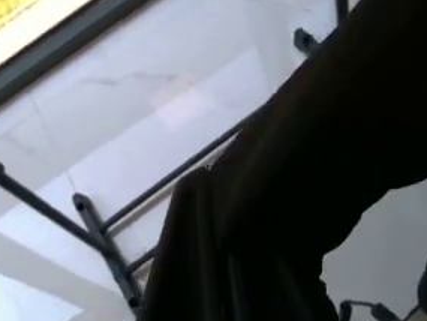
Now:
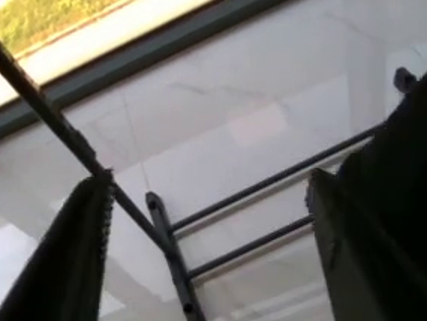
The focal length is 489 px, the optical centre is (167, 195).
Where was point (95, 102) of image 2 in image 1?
[7, 111]
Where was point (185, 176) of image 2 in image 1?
[114, 170]
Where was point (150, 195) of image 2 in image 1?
[77, 197]
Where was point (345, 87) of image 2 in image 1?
[251, 56]
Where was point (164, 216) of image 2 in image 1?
[94, 215]
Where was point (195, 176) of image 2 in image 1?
[120, 169]
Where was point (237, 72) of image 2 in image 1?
[145, 58]
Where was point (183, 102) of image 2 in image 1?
[96, 97]
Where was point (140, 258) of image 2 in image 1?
[84, 262]
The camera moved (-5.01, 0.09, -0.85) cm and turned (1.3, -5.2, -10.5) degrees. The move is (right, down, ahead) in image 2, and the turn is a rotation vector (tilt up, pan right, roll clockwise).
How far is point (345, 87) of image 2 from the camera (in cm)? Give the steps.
Match in image 1: (251, 56)
Lens distortion: small
With the camera's turn undone = (251, 56) rotated by (-1.3, 5.2, 10.5) degrees = (320, 87)
Disparity in x = 320 - 345 = -25 px
Pixels from centre = 320 - 167 = 153 px
Depth = (focal length * move right - pixels from centre * move ahead) / disparity = (489 * (-5.01) - 153 * (-0.85)) / (-25) = (-2449.89 - (-130.05)) / (-25) = -2319.84 / (-25) = 92.8 cm
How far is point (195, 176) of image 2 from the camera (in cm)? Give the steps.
Match in image 1: (120, 169)
Lens distortion: small
With the camera's turn undone = (120, 169) rotated by (-1.3, 5.2, 10.5) degrees = (169, 176)
Disparity in x = 169 - 195 = -26 px
Pixels from centre = 169 - 167 = 2 px
Depth = (focal length * move right - pixels from centre * move ahead) / disparity = (489 * (-5.01) - 2 * (-0.85)) / (-26) = (-2449.89 - (-1.7)) / (-26) = -2448.19 / (-26) = 94.2 cm
